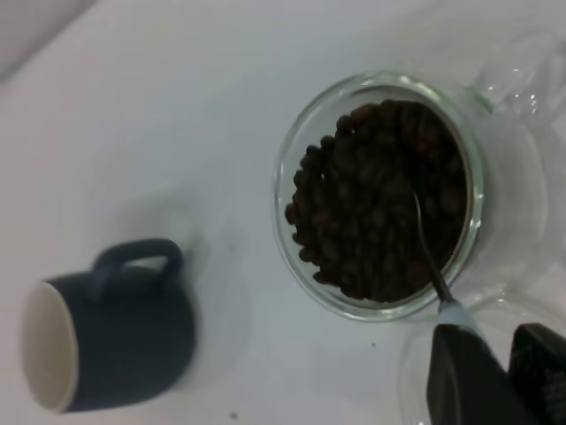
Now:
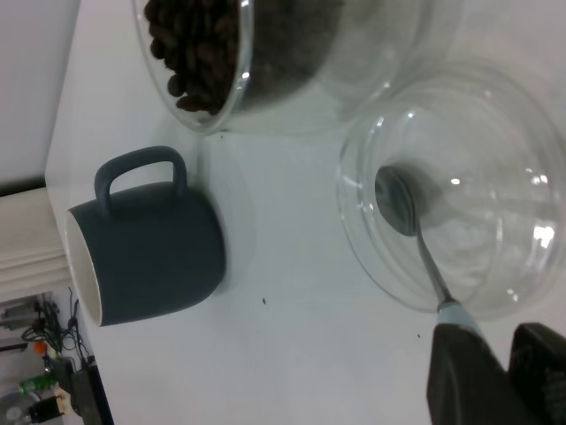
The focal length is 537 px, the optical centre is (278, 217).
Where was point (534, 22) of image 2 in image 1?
out of view
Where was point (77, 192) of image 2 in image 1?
out of view
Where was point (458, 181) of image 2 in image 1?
hidden
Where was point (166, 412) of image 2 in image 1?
out of view
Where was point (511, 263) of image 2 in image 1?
out of view
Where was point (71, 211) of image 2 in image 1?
[53, 284]
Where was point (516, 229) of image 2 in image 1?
out of view
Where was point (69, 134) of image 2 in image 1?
out of view
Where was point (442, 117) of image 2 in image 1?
[508, 333]
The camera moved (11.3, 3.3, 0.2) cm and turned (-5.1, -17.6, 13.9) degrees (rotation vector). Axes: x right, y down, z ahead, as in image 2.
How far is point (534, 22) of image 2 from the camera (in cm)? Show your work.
In image 1: out of view, so can't triangulate
Depth by eye ≈ 15.7 cm
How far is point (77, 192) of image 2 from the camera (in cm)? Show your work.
In image 1: out of view, so can't triangulate
Depth by eye ≈ 74.0 cm
